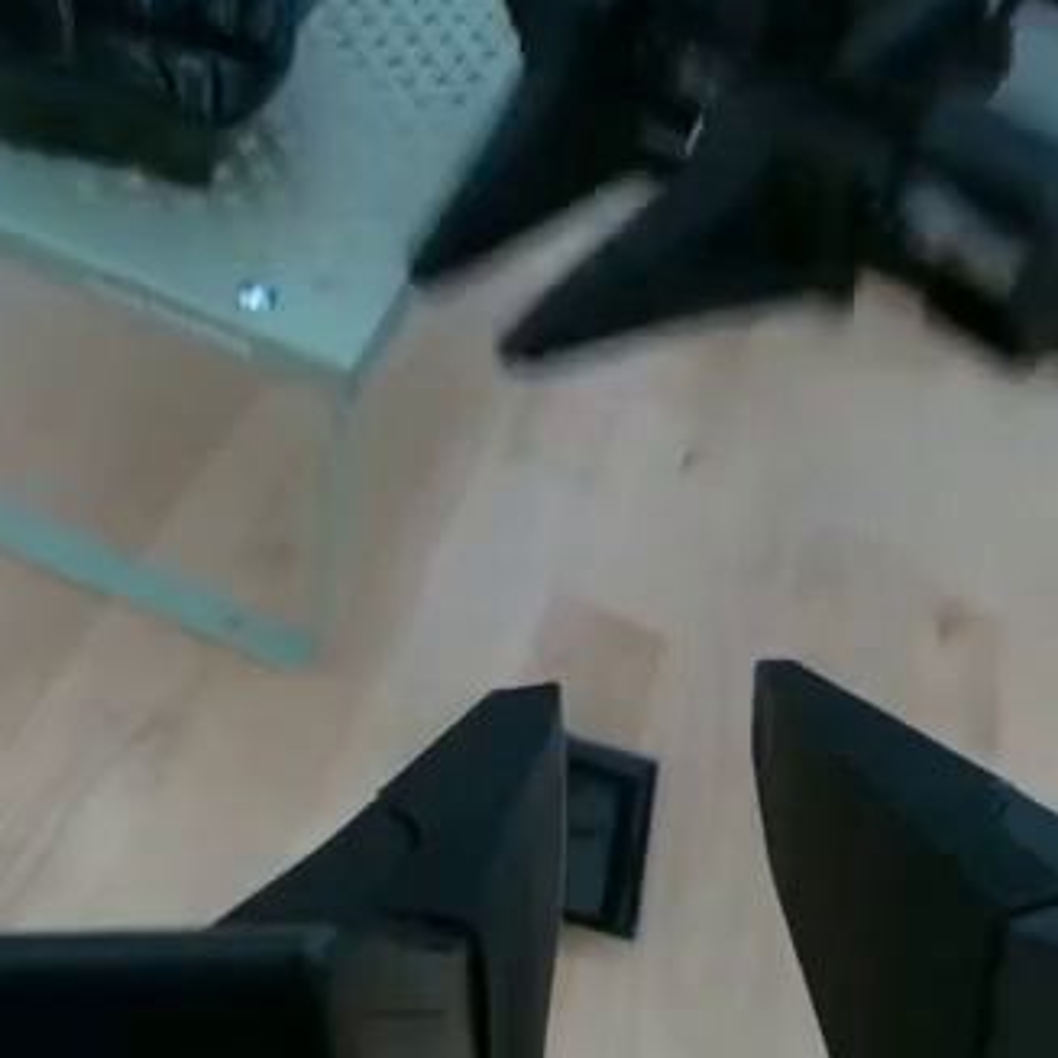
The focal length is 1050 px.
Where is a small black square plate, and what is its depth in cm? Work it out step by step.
Location: (613, 778)
Opposite edges: (592, 926), (614, 750)
Apparent size = sqrt((614 - 592)^2 + (926 - 750)^2) = 177 px
Physical size ≈ 6.0 cm
Depth = focal length * physical size / apparent size = 1050 * 6.0 / 177 = 35.6 cm
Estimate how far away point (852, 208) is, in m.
0.210
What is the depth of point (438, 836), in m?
0.069
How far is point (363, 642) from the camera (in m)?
0.373
